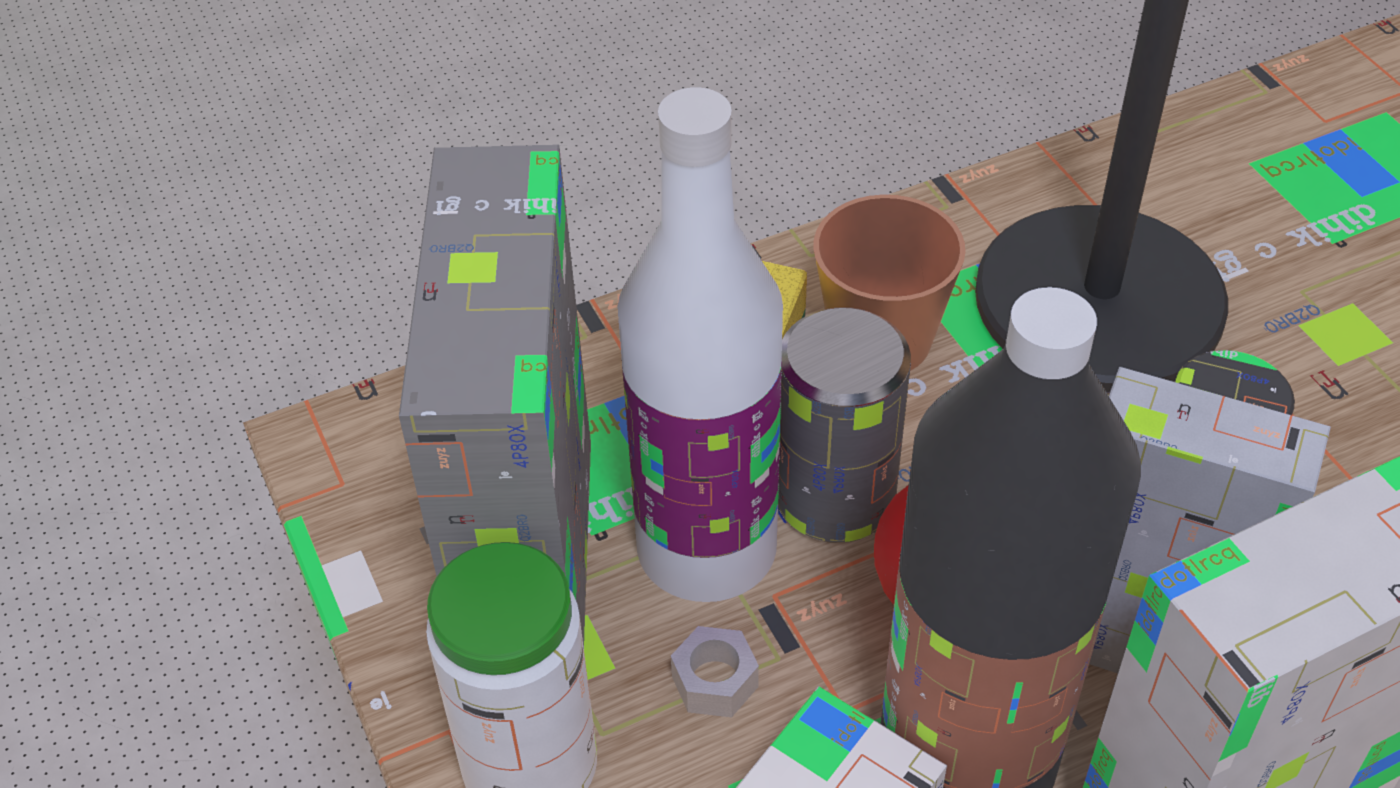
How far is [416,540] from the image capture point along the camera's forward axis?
0.94m

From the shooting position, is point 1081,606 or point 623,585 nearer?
point 1081,606

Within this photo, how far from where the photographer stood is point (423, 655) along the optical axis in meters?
0.89

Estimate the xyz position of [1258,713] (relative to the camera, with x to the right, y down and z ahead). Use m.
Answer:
(0.211, 0.121, 0.648)

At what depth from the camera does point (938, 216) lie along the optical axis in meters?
0.98

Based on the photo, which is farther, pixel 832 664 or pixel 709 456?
pixel 832 664

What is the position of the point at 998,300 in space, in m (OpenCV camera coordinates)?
(0.178, -0.056, 1.026)

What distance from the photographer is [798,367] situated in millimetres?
850

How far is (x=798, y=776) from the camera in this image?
764 mm

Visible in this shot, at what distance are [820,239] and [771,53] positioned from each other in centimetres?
136.4

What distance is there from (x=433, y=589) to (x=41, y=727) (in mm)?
1066

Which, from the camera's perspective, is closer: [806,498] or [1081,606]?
[1081,606]

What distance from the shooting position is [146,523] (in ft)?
5.90

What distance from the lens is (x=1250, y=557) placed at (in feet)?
2.18

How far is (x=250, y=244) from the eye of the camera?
2069 millimetres

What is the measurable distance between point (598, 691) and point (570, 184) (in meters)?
1.33

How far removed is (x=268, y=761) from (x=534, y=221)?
995 millimetres

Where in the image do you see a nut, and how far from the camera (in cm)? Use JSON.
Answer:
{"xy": [712, 650], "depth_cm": 87.4}
